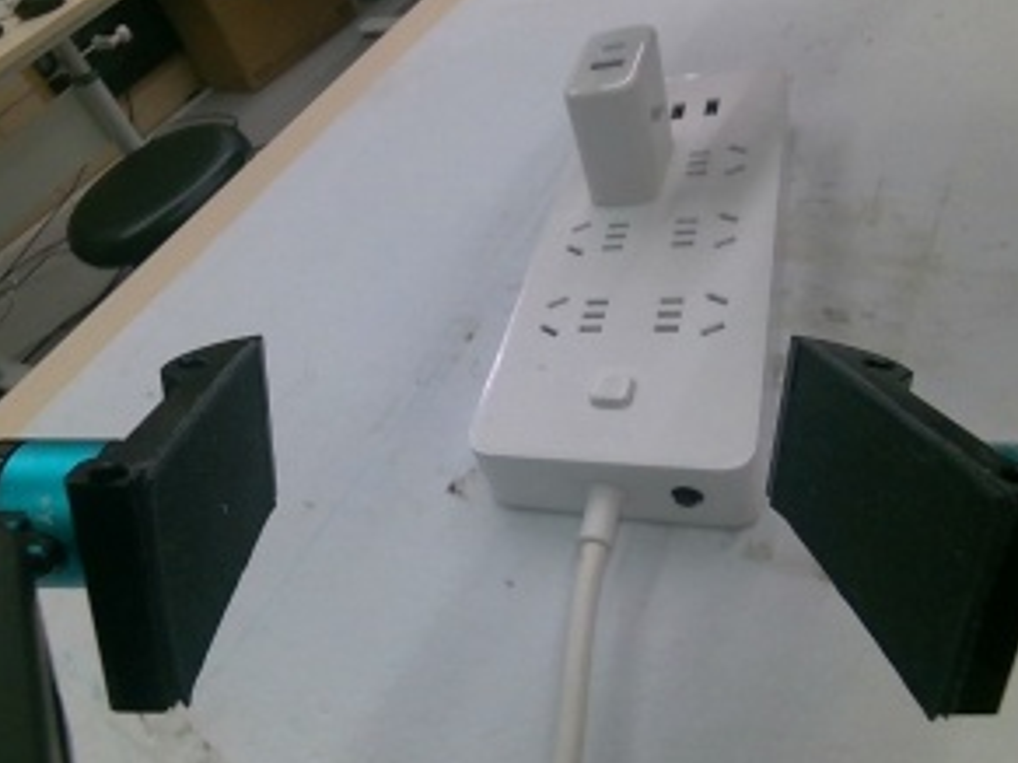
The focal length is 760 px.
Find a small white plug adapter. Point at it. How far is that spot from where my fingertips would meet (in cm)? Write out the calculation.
Where the fingertips would meet: at (520, 428), depth ≈ 11.4 cm
Small white plug adapter: at (617, 82), depth ≈ 26.3 cm
Forward = object depth − fingertip depth = 26.3 − 11.4 = 14.9 cm
Right of the fingertips ≈ 4.7 cm
Down from the fingertips ≈ -11.0 cm
Straight-line distance = √(forward² + right² + down²) = √(14.9² + 4.7² + (-11.0)²) = 19.1 cm
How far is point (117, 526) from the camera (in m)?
0.07
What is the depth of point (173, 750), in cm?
23.5
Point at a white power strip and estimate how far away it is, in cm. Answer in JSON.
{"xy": [620, 404], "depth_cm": 22.9}
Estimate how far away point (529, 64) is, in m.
0.47
